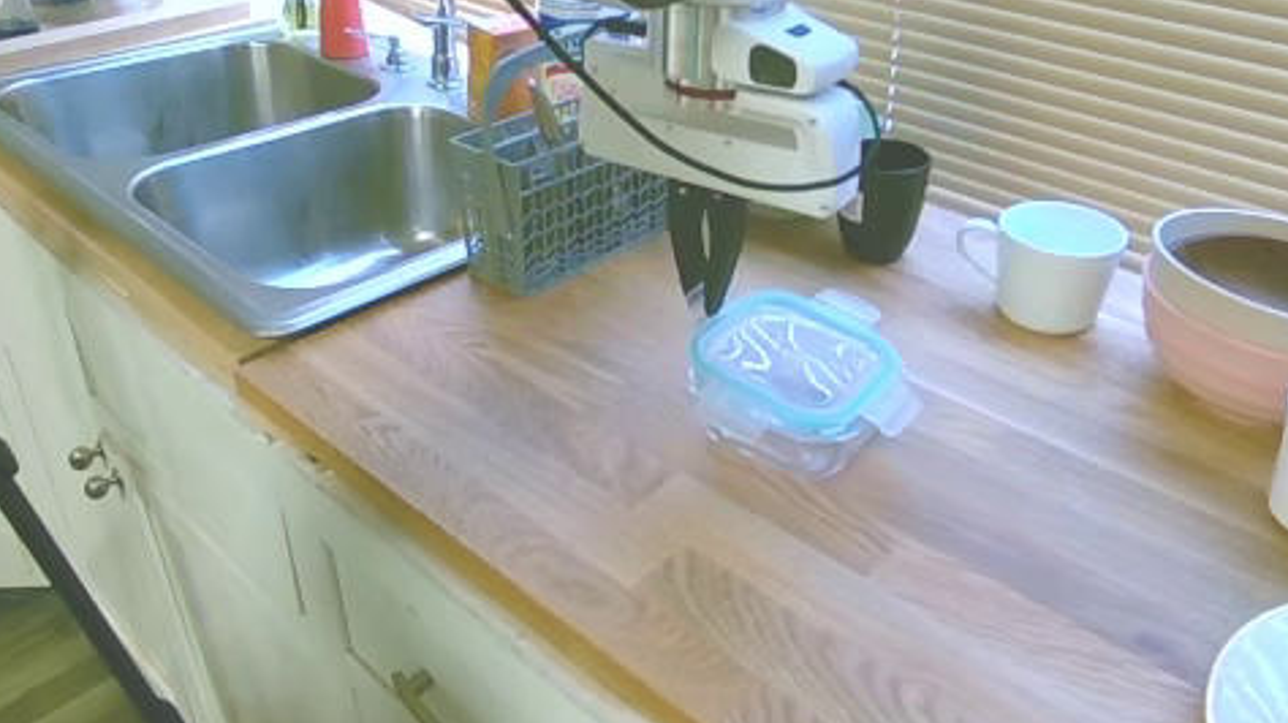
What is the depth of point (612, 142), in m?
0.728
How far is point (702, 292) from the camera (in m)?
0.742
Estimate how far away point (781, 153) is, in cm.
65.2
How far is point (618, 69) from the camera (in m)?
0.700
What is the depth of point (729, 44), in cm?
62.0
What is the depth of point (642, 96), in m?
0.701
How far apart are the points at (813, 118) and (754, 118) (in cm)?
4.8
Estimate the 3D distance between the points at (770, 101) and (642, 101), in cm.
10.6
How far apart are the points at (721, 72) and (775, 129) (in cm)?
5.1
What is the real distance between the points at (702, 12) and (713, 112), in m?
0.074
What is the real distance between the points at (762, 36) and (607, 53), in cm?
12.9
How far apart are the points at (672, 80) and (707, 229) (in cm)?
10.6
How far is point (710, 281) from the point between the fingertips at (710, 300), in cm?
2.5
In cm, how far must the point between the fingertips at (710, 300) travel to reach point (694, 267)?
3.1
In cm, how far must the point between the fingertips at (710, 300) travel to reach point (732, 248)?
4.7
